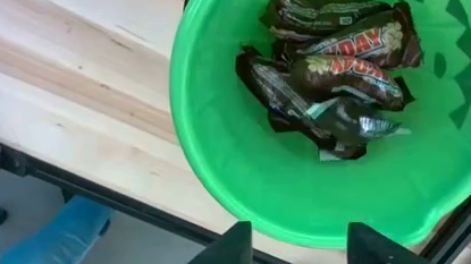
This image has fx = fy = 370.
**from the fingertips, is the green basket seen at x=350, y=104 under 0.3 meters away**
yep

